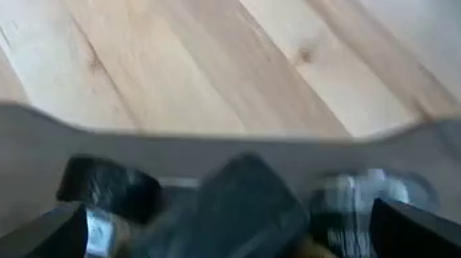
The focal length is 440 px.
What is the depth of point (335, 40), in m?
0.246
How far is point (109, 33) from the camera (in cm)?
25.7
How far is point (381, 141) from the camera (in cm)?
22.5
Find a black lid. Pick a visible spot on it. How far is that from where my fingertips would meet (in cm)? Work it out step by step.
Where the fingertips would meet: at (241, 224), depth ≈ 10.9 cm
Black lid: at (111, 186), depth ≈ 17.2 cm
Forward = object depth − fingertip depth = 17.2 − 10.9 = 6.3 cm
Right of the fingertips ≈ -4.5 cm
Down from the fingertips ≈ -0.4 cm
Distance = √(forward² + right² + down²) = √(6.3² + (-4.5)² + (-0.4)²) = 7.8 cm
